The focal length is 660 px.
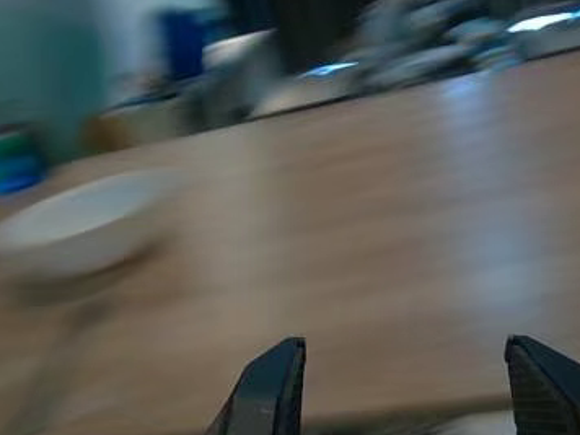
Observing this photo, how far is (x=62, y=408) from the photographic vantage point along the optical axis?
0.360 metres

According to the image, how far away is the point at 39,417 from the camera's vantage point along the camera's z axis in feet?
1.174

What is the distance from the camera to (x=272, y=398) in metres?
0.080

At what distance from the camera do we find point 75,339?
43.5 centimetres

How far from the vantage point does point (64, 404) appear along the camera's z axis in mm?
363

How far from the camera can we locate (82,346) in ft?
1.391

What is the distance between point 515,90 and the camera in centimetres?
74.4

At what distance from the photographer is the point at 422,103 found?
0.772m

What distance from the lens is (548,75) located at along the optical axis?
0.760 m
